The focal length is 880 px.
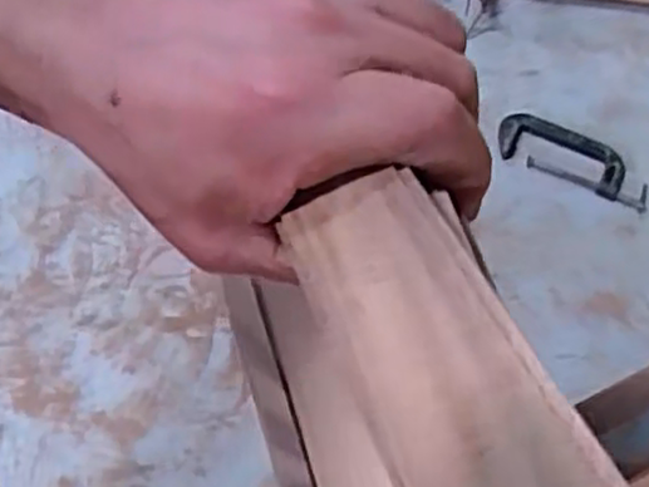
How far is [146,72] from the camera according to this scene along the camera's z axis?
0.23 m

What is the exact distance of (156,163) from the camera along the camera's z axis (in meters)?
0.24

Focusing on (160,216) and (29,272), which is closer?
(160,216)

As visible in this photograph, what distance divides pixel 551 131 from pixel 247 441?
817 mm

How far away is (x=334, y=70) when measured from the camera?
219mm

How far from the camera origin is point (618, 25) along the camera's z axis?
5.799ft

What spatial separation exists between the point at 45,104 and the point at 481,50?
1.56 metres

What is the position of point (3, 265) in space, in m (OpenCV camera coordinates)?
(-0.503, 0.034, 1.375)

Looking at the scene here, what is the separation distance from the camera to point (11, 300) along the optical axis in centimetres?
136.1

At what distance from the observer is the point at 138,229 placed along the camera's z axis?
4.638 feet

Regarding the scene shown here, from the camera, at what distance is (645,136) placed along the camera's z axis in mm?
1643

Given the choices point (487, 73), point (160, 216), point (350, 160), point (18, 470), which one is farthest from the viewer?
point (487, 73)

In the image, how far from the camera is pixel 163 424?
1301 millimetres

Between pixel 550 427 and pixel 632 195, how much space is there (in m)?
1.50

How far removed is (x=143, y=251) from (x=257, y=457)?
0.38m

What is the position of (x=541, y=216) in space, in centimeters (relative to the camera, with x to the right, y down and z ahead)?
(38.4, -4.8, 155.0)

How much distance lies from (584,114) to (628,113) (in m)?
0.09

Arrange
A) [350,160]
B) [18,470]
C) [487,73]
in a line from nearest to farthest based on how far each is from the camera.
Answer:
1. [350,160]
2. [18,470]
3. [487,73]

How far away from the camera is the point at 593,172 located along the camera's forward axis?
5.195 feet

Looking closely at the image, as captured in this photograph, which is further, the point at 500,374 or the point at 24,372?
the point at 24,372

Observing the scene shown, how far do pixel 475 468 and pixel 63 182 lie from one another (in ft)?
4.51

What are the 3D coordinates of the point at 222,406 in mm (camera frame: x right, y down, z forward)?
(-151, 242, 1304)

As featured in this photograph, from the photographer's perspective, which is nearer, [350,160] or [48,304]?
[350,160]
